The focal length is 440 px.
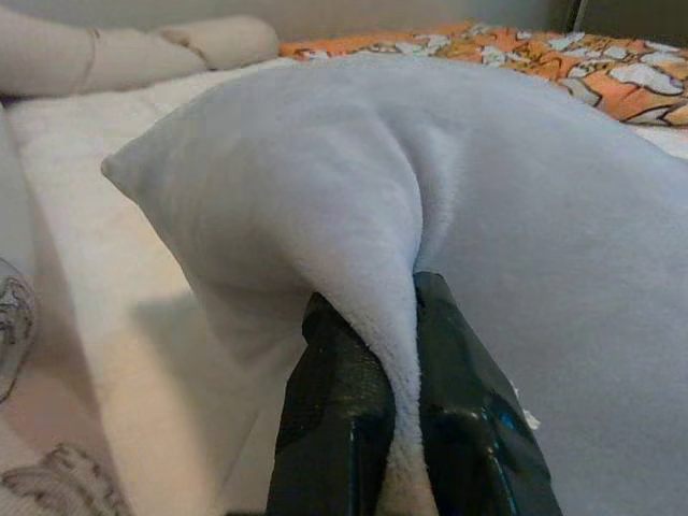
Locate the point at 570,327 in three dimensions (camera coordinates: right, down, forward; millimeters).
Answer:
(49, 14, 97)

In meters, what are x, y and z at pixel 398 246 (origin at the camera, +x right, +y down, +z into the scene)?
(0.009, -0.003, 0.079)

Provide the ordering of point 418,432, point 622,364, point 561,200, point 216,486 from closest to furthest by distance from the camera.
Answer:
point 418,432
point 622,364
point 561,200
point 216,486

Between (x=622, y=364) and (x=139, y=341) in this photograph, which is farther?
(x=139, y=341)

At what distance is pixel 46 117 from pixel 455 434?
1054mm

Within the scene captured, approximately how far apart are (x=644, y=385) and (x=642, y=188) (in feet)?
0.179

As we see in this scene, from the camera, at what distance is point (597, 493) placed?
0.078 m

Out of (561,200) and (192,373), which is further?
(192,373)

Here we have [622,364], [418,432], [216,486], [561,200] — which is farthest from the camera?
[216,486]

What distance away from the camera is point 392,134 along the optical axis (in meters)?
0.113

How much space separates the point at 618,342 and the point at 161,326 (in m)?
0.381

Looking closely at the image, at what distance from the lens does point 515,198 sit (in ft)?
0.366

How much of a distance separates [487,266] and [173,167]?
0.130 meters

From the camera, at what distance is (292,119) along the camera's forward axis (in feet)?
0.389

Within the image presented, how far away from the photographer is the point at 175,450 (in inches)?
11.78

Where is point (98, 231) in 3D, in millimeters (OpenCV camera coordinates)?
(-297, -36, 533)

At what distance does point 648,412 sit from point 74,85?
3.735 feet

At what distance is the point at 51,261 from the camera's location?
1.513 feet

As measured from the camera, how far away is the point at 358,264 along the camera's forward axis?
0.071 meters

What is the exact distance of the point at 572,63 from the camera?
106.3cm

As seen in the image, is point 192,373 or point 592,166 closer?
point 592,166

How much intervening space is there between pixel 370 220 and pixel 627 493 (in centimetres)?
6.6

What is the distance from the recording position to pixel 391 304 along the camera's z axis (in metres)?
0.067
